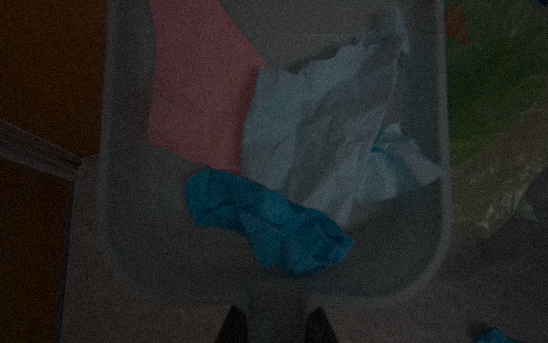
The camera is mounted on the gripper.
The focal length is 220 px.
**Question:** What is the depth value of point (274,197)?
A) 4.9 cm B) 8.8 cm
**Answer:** B) 8.8 cm

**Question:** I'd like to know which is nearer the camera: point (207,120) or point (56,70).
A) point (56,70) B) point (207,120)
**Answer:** B) point (207,120)

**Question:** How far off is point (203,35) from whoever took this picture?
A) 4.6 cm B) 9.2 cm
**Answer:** B) 9.2 cm

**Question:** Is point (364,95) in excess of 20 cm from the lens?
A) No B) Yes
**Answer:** A) No

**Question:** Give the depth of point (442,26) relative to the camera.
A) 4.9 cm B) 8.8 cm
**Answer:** B) 8.8 cm

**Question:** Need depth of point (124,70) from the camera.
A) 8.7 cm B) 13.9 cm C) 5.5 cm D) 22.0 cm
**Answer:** A) 8.7 cm

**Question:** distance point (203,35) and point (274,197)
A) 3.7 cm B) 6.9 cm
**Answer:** B) 6.9 cm

